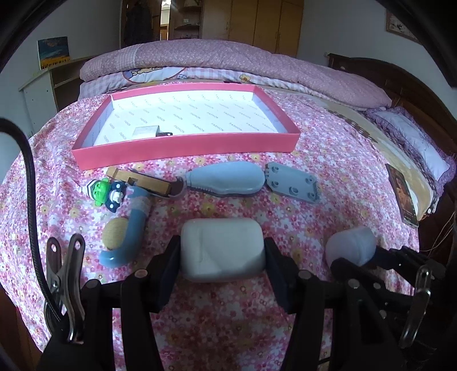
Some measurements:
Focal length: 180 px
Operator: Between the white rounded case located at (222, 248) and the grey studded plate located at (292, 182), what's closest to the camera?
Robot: Going with the white rounded case.
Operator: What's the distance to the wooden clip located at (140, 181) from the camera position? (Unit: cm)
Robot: 15.3 cm, roughly.
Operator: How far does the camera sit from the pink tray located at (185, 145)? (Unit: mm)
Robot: 177 mm.
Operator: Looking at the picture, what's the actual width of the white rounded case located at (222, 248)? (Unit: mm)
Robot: I'd put it at 52 mm.
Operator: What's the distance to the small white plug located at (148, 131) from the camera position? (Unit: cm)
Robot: That's 17.1 cm.
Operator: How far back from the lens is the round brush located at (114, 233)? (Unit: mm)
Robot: About 118 mm.
